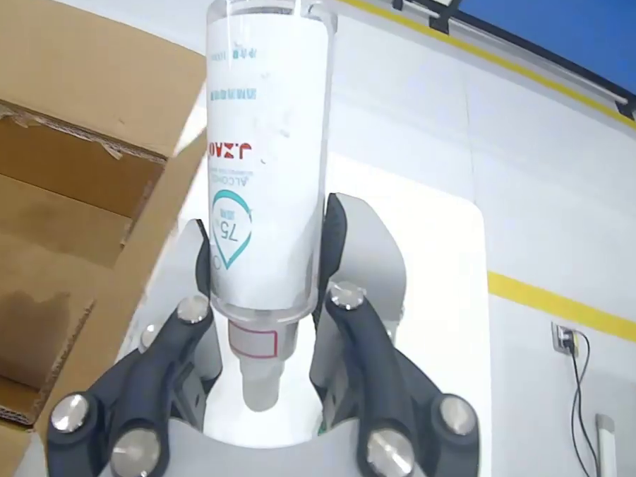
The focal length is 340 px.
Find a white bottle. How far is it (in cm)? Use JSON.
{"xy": [269, 42], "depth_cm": 8.5}
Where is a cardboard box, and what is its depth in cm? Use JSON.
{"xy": [2, 164], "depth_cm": 40.5}
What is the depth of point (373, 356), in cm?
7.5
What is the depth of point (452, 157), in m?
1.516
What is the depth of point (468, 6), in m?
2.022
